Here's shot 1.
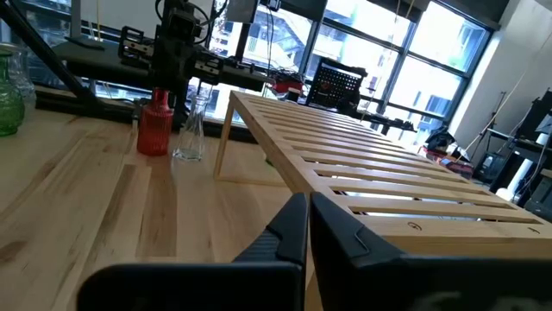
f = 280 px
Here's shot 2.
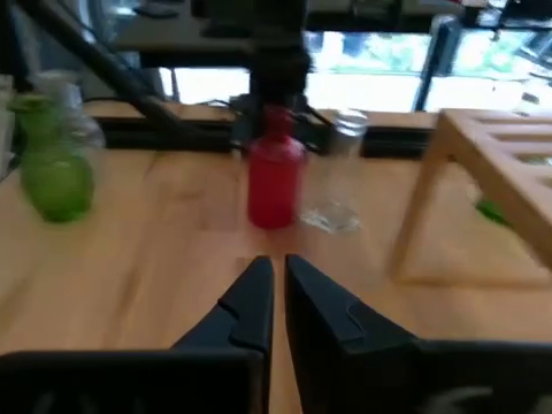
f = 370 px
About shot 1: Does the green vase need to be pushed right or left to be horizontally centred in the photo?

Right.

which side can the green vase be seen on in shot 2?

Left.

